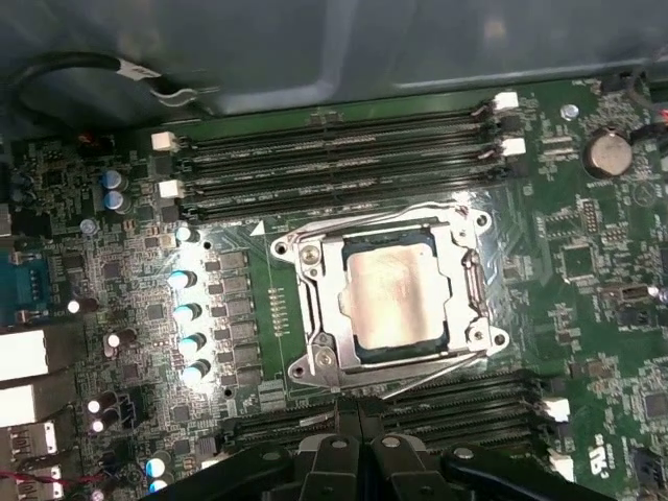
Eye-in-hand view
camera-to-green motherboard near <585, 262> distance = 19.7 centimeters
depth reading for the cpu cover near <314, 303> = 18.3 centimeters
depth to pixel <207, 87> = 16.8 centimeters
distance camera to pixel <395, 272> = 18.3 centimeters
